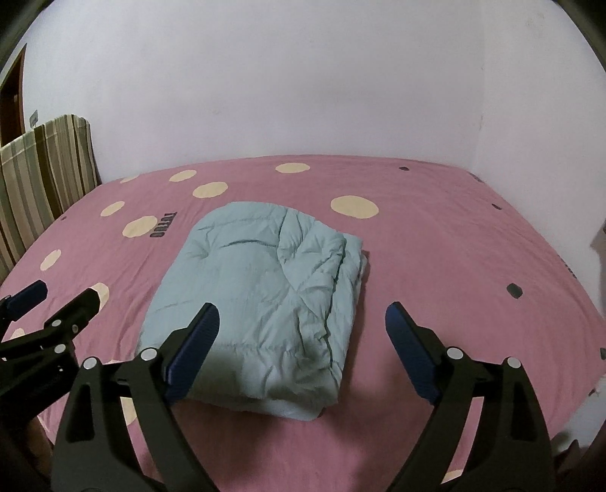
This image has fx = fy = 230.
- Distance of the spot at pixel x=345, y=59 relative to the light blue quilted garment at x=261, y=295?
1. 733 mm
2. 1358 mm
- 1.
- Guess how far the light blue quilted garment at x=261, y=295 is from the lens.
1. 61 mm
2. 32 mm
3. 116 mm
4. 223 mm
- 4.
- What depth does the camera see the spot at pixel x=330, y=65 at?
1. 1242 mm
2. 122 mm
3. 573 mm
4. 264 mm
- 3.
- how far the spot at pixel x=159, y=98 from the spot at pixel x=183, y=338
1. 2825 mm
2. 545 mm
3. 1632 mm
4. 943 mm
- 4.
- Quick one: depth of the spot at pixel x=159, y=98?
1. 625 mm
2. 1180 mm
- 1.
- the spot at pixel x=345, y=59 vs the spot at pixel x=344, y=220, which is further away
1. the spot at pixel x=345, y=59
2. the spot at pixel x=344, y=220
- 1.
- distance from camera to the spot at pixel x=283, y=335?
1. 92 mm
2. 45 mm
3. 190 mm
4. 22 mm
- 3.
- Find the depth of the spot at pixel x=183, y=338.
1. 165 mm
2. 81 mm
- 2.
